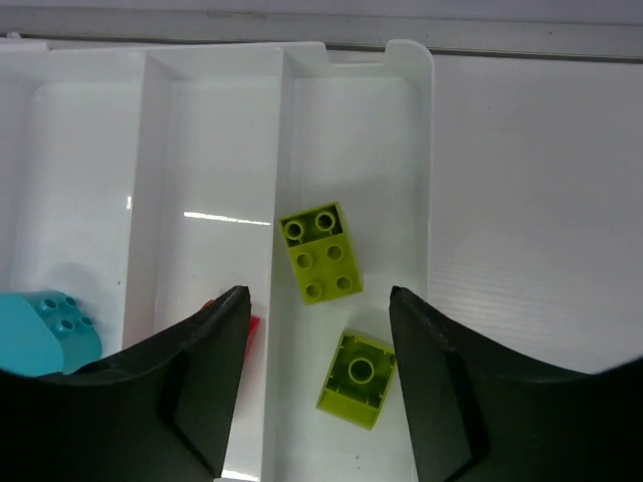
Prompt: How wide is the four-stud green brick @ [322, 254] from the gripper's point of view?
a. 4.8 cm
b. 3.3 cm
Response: b

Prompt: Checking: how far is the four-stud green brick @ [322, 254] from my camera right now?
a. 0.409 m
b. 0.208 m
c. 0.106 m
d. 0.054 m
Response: b

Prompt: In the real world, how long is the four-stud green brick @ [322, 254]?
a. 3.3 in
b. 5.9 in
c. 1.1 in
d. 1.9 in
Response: d

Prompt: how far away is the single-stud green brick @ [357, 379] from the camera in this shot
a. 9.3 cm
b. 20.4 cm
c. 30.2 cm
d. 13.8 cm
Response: b

